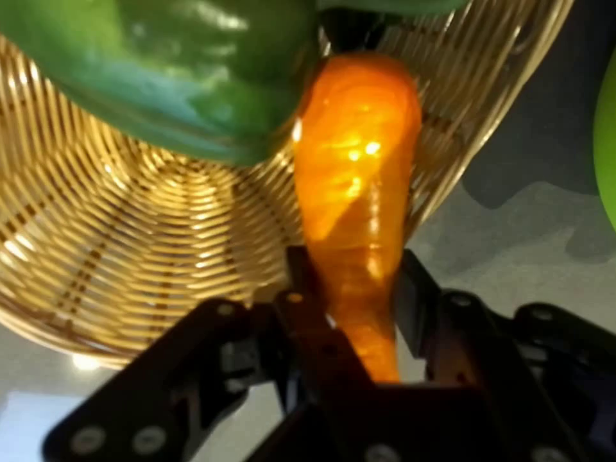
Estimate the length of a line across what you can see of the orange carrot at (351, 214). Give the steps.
True size ≈ 3.2 cm
Edges: (300, 210), (404, 220)
Apparent size = √((404 − 300)² + (220 − 210)²) = 104 px
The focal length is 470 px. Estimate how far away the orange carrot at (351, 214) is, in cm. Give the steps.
Depth = focal length × true size / apparent size = 470 × 3.2 / 104 = 14.5 cm
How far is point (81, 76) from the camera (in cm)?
10.3
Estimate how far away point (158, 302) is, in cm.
17.8
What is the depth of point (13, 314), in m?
0.152
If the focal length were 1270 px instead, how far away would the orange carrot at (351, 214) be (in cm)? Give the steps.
Depth = focal length × true size / apparent size = 1270 × 3.2 / 104 = 39.1 cm
